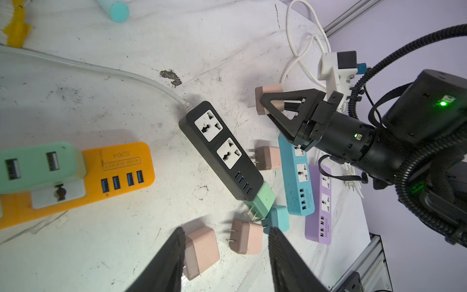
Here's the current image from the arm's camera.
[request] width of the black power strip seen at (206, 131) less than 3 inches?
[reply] Yes
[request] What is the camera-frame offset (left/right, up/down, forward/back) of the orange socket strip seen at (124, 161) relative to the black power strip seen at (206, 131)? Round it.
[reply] 3 inches to the left; 1 inch down; 2 inches back
